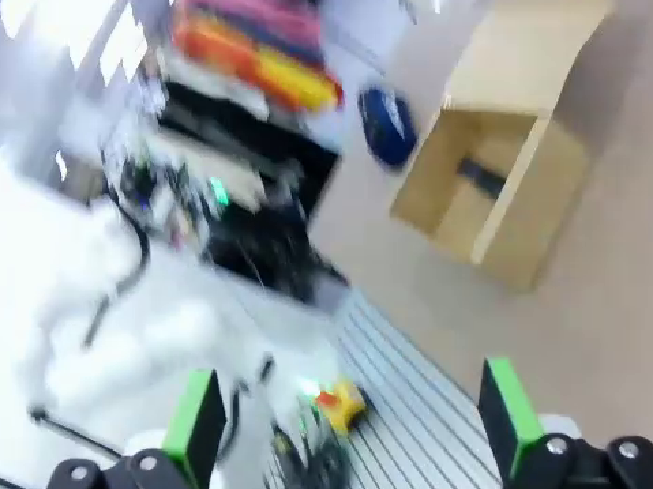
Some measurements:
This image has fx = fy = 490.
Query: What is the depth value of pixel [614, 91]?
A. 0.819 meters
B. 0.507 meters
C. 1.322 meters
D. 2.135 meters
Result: B
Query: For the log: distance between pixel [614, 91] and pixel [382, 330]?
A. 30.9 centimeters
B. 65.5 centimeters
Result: B
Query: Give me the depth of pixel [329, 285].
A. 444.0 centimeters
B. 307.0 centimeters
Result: B
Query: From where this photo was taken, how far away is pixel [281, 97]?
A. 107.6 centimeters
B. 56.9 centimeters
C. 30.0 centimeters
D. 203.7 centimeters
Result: D
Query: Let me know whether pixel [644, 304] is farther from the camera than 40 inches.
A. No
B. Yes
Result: A
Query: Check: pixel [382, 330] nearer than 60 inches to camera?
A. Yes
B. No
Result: A
